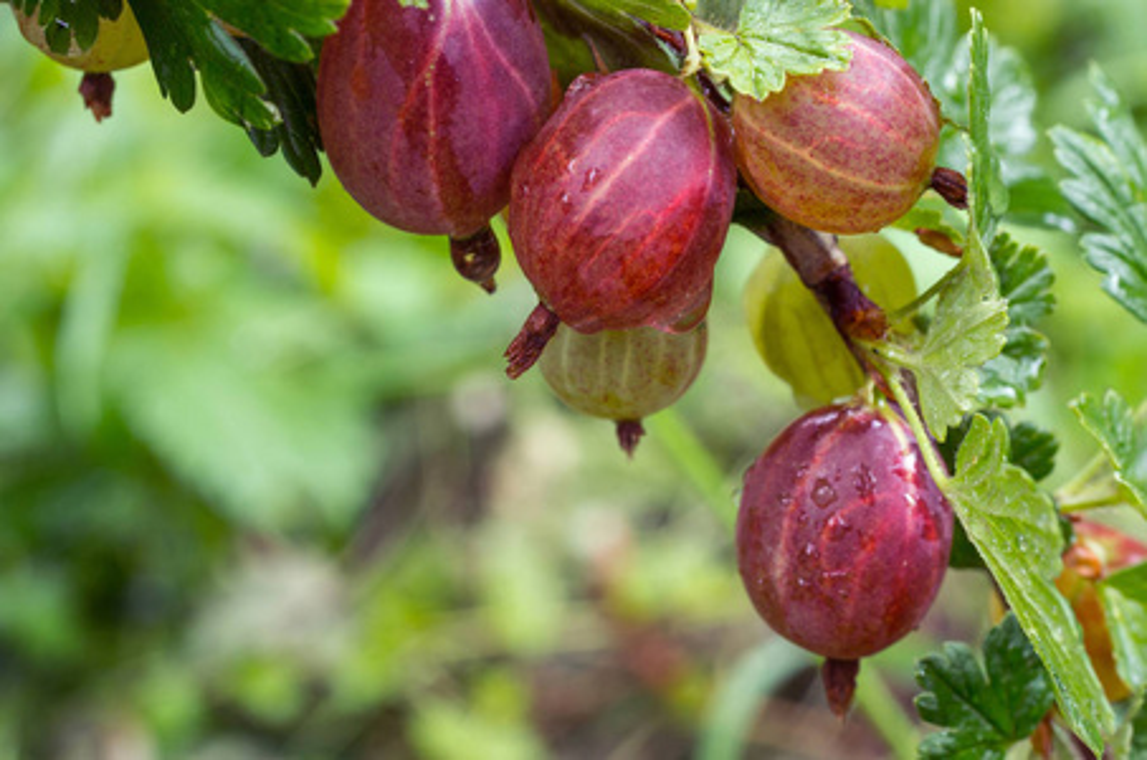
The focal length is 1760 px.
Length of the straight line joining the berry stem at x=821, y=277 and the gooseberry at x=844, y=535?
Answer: Approx. 2.7 cm.
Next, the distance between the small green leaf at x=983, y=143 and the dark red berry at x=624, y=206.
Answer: Approx. 3.9 cm.
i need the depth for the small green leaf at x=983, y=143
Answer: Approx. 17.2 cm.
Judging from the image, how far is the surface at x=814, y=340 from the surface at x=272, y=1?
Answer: Approx. 6.8 cm.
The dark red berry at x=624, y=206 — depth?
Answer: Approx. 15.8 cm.
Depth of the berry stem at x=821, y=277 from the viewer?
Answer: Approx. 17.7 cm.
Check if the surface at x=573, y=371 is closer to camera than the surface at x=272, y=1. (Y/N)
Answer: N.
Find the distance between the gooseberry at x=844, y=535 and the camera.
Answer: Approx. 16.9 cm.
